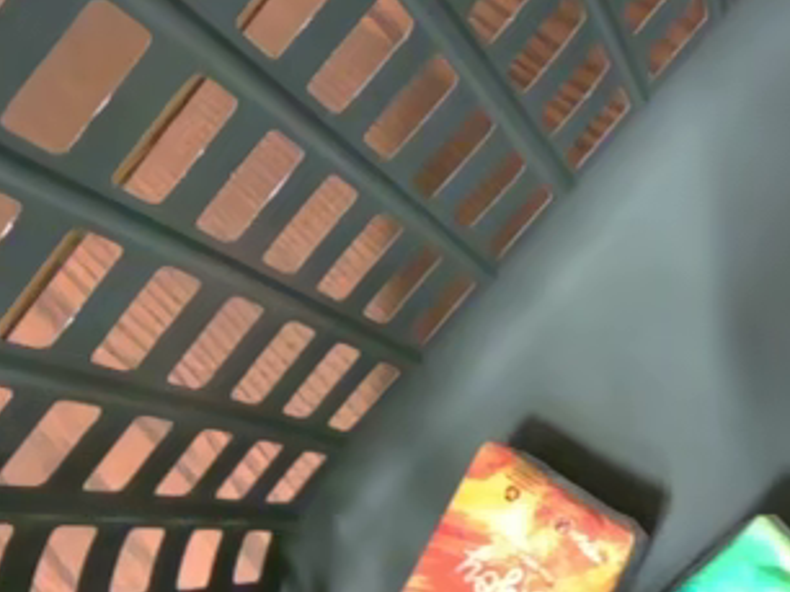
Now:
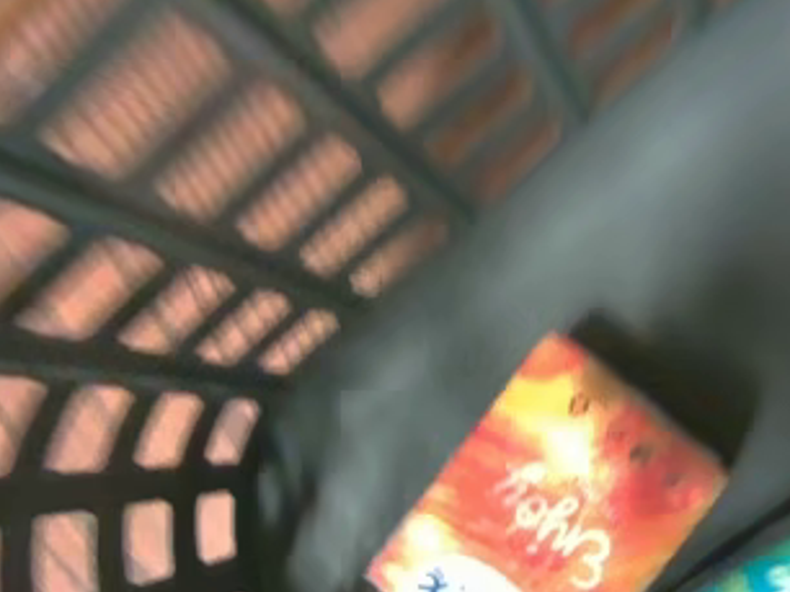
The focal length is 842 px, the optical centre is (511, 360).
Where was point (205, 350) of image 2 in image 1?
[225, 493]
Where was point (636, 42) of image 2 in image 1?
[517, 210]
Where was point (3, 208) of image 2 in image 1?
[53, 403]
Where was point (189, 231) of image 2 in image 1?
[197, 403]
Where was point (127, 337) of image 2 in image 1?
[162, 489]
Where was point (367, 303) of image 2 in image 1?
[343, 438]
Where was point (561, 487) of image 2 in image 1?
[507, 561]
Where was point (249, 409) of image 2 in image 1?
[263, 536]
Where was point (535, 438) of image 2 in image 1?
[484, 524]
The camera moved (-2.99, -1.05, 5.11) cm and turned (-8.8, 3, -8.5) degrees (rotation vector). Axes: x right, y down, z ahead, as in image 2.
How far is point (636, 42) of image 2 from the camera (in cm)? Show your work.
In image 1: (517, 210)
Lens distortion: small
Corrected for the turn = (517, 210) rotated by (8.8, -3, 8.5) degrees = (505, 71)
Shift in x = 505 − 636 = -131 px
Pixels from centre = 505 − 511 = -6 px
Depth = (focal length × move right − pixels from centre × move ahead) ÷ shift = (842 × (-2.99) − (-6) × 5.11) ÷ (-131) = (-2517.58 − (-30.66)) ÷ (-131) = -2486.92 ÷ (-131) = 19.0 cm
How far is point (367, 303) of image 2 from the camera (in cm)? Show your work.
In image 1: (343, 438)
Lens distortion: small
Corrected for the turn = (343, 438) rotated by (8.8, -3, 8.5) degrees = (297, 280)
Shift in x = 297 − 367 = -70 px
Pixels from centre = 297 − 511 = -214 px
Depth = (focal length × move right − pixels from centre × move ahead) ÷ shift = (842 × (-2.99) − (-214) × 5.11) ÷ (-70) = (-2517.58 − (-1093.54)) ÷ (-70) = -1424.04 ÷ (-70) = 20.3 cm
